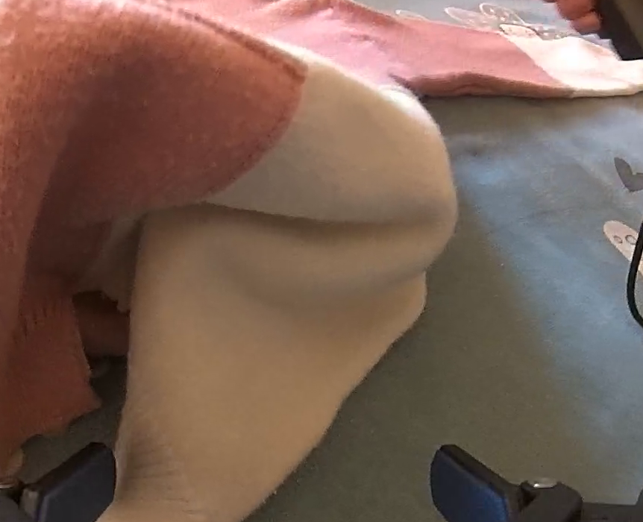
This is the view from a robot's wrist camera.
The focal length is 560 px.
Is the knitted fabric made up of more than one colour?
Yes, it has both pink and cream sections.
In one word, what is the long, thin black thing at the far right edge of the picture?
Cable
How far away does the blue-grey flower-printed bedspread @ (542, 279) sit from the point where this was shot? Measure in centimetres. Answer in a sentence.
From the viewpoint of this photo, the blue-grey flower-printed bedspread @ (542, 279) is 26.6 centimetres away.
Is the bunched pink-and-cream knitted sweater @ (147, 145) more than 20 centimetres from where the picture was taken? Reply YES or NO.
NO
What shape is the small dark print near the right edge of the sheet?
A heart
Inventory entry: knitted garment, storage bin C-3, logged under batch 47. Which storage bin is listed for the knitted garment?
Bin C-3
